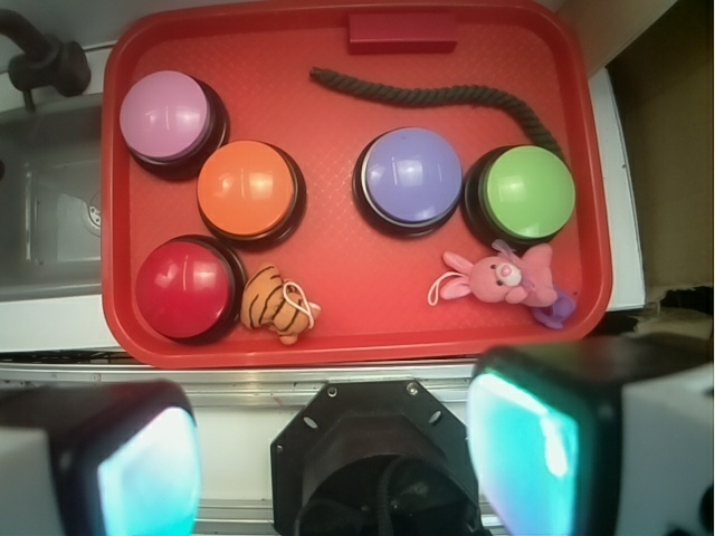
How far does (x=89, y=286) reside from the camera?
29.9 cm

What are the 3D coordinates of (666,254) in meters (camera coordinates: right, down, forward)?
(0.283, -0.017, 0.296)

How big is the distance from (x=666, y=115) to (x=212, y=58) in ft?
1.294

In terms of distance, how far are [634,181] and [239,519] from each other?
1.482 ft

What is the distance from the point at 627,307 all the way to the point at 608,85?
207 millimetres

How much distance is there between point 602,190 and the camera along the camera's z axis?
0.966 feet

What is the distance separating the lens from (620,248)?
0.312 m

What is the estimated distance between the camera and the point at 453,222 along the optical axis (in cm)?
30.2

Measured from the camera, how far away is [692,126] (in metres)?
0.261

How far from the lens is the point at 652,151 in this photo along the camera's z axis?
0.304 meters

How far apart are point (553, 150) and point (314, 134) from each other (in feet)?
0.663

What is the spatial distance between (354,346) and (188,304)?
128mm

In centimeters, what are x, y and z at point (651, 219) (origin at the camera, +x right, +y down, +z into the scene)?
(28.1, -4.9, 31.0)

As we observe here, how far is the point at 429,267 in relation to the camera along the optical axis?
0.300m

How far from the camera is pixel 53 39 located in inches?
10.83

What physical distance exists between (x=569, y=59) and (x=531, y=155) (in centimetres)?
11.7

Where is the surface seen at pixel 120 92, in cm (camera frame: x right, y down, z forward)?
(-18.7, -15.4, 29.9)

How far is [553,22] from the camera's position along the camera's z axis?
0.985 feet
